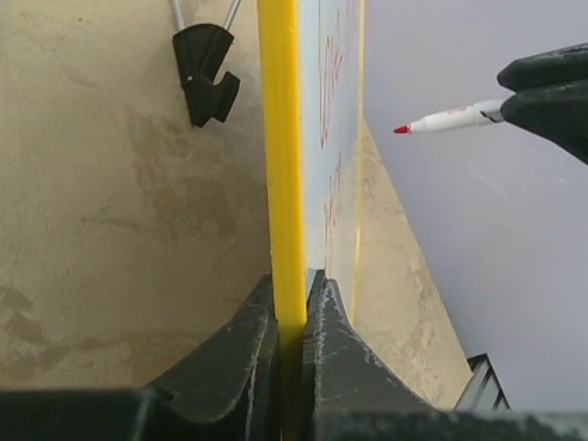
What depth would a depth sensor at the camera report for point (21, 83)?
Approximately 25.9 centimetres.
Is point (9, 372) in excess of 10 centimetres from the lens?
Yes.
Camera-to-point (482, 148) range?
Approximately 62.1 centimetres.
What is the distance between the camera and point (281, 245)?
Approximately 10.3 centimetres.
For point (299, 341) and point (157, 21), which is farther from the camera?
Point (157, 21).
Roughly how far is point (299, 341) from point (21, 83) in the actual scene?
Approximately 21.6 centimetres.
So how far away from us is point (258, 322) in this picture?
Approximately 10.2 centimetres.
